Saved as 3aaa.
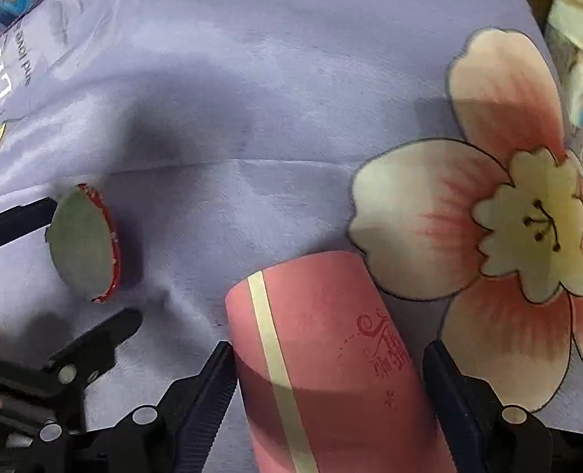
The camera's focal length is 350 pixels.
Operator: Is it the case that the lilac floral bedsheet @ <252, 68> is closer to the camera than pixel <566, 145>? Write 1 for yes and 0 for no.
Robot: 0
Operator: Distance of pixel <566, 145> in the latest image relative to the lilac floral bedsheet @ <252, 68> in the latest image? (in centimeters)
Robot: About 15.9 cm
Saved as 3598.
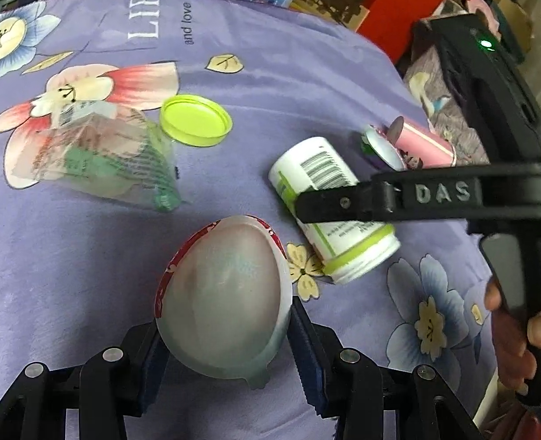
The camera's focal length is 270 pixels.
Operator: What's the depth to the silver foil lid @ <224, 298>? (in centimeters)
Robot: About 9.4 cm
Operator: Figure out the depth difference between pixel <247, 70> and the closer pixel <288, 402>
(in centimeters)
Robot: About 11.3 cm
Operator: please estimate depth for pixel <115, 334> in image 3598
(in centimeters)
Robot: About 11.0 cm
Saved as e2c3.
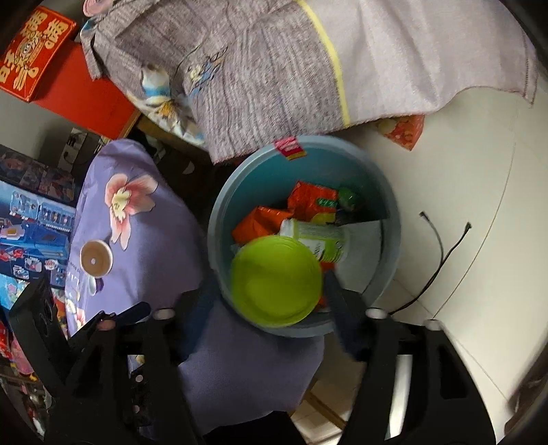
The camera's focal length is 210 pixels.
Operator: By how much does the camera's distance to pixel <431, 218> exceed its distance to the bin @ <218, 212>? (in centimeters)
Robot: About 20.7 cm
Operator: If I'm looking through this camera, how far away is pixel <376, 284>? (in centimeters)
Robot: About 17.4 cm
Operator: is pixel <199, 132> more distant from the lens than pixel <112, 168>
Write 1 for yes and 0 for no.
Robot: 1
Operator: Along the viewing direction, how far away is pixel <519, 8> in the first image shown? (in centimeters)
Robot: About 11.6 cm
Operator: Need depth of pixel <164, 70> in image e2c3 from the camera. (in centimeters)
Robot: About 33.9 cm
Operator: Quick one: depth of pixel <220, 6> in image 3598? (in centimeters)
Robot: About 28.7 cm
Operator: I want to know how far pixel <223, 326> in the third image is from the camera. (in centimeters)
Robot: About 20.0 cm
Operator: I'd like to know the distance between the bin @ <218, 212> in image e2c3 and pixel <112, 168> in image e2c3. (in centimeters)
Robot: About 28.5 cm
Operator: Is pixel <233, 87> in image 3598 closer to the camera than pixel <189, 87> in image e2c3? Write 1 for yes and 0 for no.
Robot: 1
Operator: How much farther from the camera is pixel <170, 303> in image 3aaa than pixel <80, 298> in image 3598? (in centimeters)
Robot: 5.6 cm
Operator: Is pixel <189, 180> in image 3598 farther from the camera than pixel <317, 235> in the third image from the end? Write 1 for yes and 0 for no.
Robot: 1
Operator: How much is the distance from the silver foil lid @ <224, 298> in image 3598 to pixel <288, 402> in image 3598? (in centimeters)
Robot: About 8.8 cm
